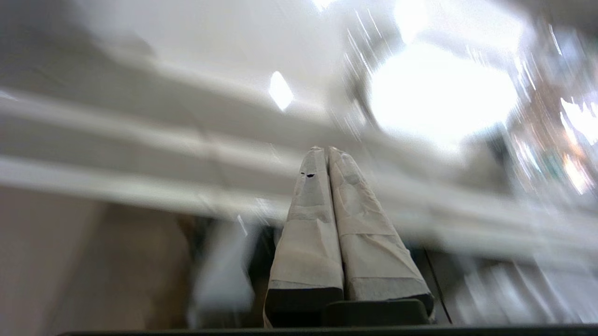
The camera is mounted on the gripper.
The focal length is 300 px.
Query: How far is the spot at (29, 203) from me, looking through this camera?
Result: ~639 millimetres
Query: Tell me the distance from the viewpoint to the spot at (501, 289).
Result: ~1039 millimetres
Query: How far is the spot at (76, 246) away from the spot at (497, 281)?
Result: ~1251 millimetres
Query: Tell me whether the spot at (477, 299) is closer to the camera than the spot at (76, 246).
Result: no
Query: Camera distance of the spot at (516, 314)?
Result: ~966 millimetres
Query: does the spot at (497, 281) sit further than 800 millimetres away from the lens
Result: yes
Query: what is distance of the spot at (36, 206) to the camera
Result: ~638 millimetres
